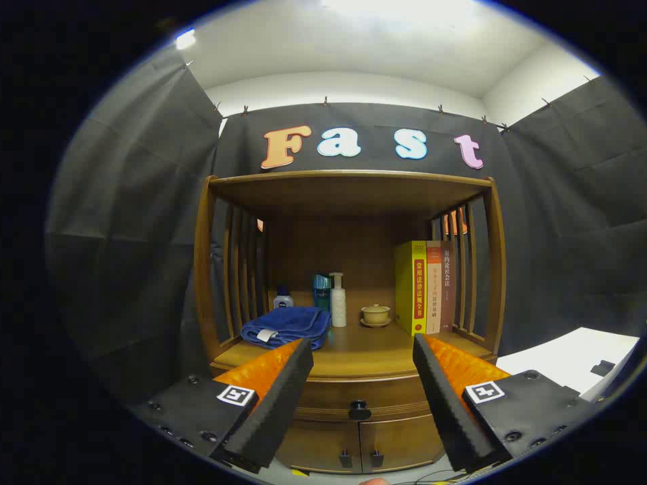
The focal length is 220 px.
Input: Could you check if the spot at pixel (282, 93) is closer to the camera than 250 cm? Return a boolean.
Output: true
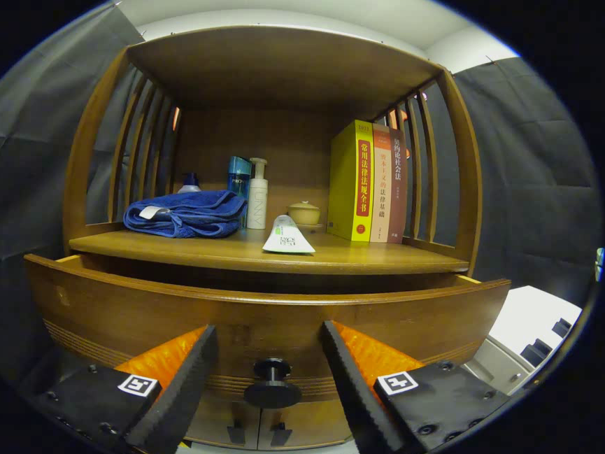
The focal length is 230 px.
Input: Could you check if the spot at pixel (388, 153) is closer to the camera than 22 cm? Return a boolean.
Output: false
